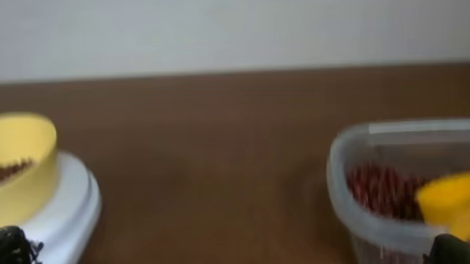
Ignoring sideways offset, the pale-yellow bowl at pixel x=7, y=138 is ahead of the fingertips along the gripper's axis by 0.260 metres.
Ignoring sideways offset, the white scale at pixel x=60, y=226 is ahead of the fingertips along the gripper's axis by 0.178 metres.
The side-to-side move that centers the gripper on the pale-yellow bowl at pixel x=7, y=138 is 0.210 metres left.
Relative to the jaws, the side-to-side position of the white scale at pixel x=60, y=226 is 0.134 metres left.
